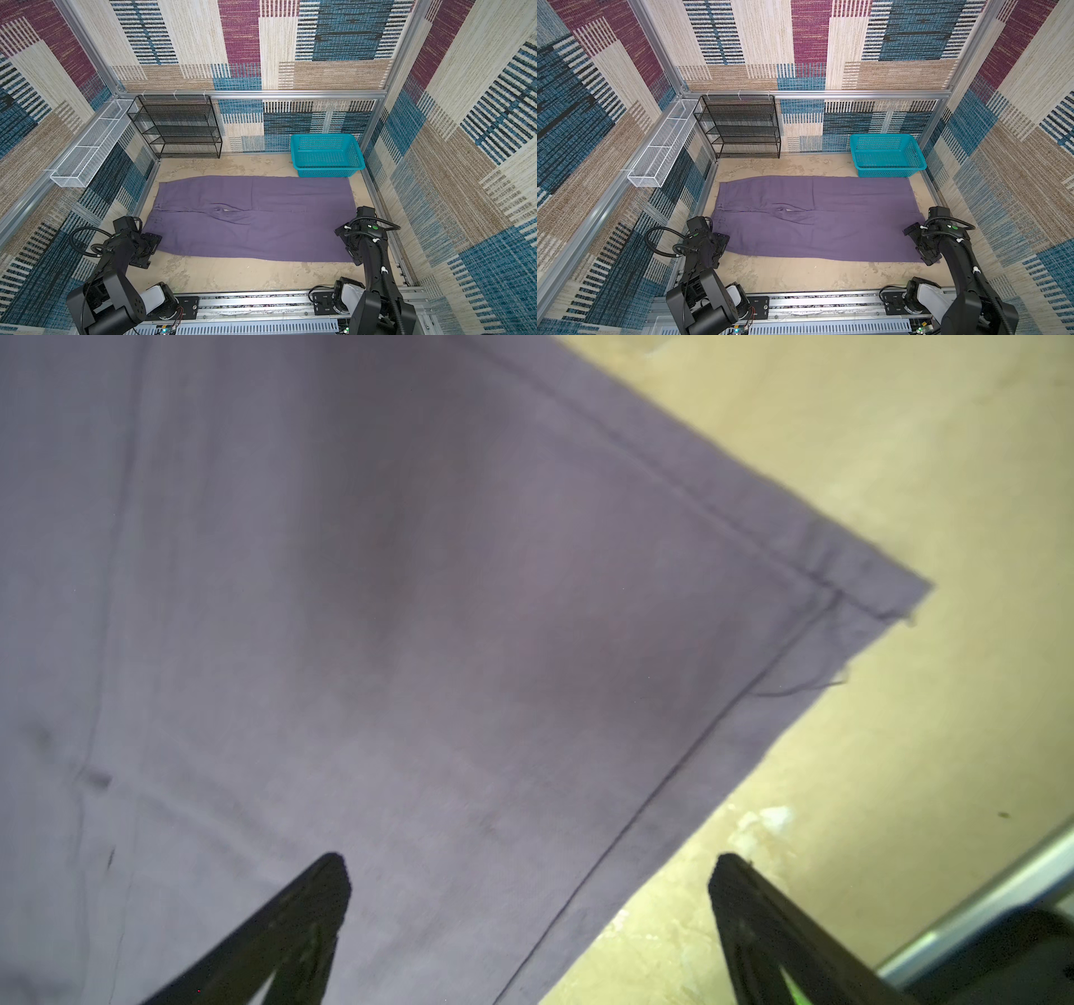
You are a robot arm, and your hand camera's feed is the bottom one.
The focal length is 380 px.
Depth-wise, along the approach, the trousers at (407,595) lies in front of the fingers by 0.072 m.
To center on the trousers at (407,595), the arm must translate left.
